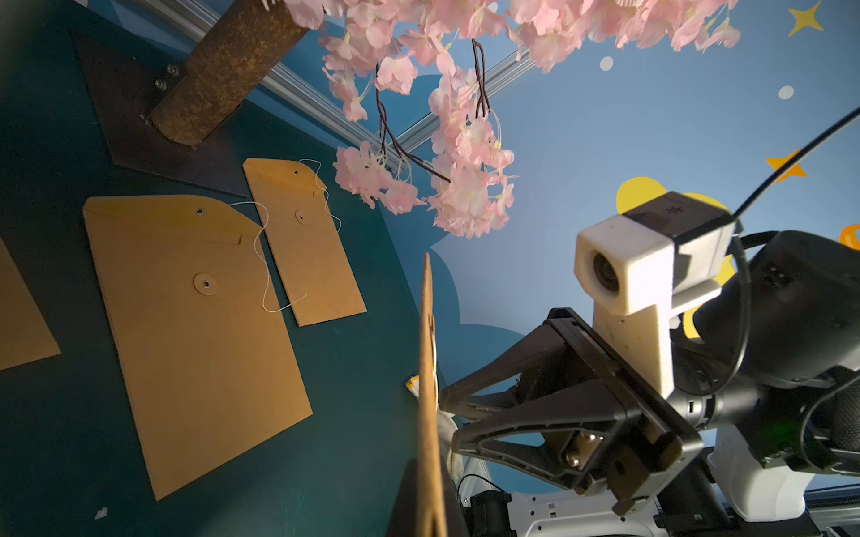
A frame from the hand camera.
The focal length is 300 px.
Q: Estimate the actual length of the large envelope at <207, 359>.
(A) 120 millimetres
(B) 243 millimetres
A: (B)
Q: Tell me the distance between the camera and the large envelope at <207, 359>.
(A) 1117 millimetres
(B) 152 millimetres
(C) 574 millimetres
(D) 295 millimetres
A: (D)
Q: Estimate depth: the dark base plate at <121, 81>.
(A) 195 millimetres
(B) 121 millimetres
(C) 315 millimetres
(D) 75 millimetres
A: (C)
